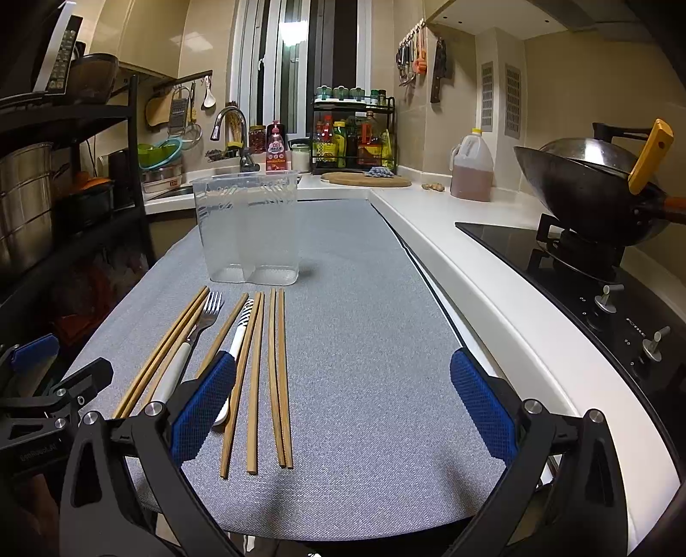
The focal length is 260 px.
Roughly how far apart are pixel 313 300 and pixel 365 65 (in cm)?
143.1

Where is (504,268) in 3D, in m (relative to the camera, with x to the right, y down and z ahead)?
(0.219, -0.016, 0.307)

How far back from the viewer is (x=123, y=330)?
0.815ft

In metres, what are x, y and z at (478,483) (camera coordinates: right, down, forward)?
(0.096, 0.143, 0.125)

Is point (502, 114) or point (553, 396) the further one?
point (502, 114)

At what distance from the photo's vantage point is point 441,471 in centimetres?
13.9

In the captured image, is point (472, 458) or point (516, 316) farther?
point (516, 316)

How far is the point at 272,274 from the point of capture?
36.3cm

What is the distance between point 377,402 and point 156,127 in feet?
5.528

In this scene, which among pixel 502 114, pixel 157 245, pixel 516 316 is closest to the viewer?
pixel 516 316

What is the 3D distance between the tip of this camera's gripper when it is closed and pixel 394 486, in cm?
10.6

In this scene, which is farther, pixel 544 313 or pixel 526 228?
pixel 526 228

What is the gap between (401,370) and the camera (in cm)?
23.2

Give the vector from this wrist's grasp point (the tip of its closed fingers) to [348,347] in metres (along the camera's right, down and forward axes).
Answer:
(0.005, 0.031, 0.129)

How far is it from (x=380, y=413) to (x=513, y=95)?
3.479ft

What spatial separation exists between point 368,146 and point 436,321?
3.463ft

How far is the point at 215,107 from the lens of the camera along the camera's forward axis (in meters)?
1.055

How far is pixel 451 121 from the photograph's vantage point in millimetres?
792

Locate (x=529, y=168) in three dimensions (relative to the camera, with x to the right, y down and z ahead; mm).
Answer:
(309, -185, 325)

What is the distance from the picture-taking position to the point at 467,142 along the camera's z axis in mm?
714

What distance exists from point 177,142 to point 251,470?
1448 millimetres

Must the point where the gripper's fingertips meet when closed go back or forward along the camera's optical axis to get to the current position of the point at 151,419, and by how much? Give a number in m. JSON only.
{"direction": "back", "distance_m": 0.072}

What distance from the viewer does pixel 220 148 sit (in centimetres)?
112.9

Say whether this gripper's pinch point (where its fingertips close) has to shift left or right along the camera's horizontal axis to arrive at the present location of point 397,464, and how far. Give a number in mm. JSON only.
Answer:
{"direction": "right", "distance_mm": 37}

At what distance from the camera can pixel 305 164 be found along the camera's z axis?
3.965 ft

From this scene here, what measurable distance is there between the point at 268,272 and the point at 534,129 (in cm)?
99.2

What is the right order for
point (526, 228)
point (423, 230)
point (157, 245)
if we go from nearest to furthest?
point (423, 230)
point (526, 228)
point (157, 245)
